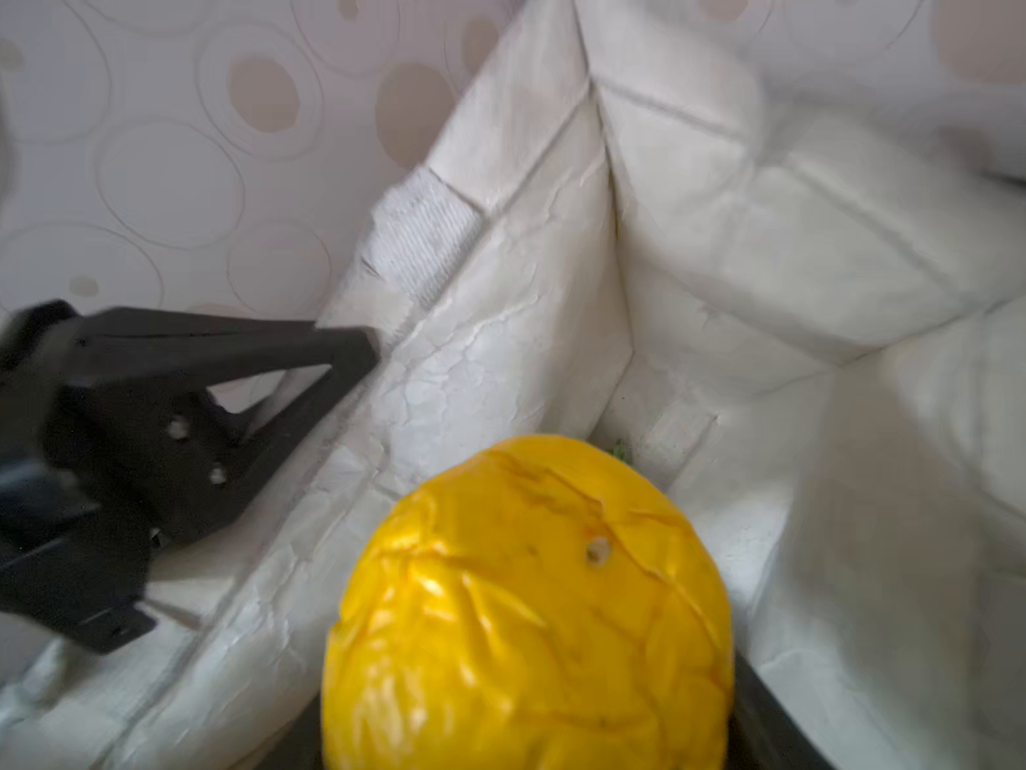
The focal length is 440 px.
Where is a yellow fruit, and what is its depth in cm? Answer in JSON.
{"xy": [532, 649], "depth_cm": 5.5}
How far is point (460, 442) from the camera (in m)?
0.196
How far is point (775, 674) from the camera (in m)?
0.174
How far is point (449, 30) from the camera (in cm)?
48.3
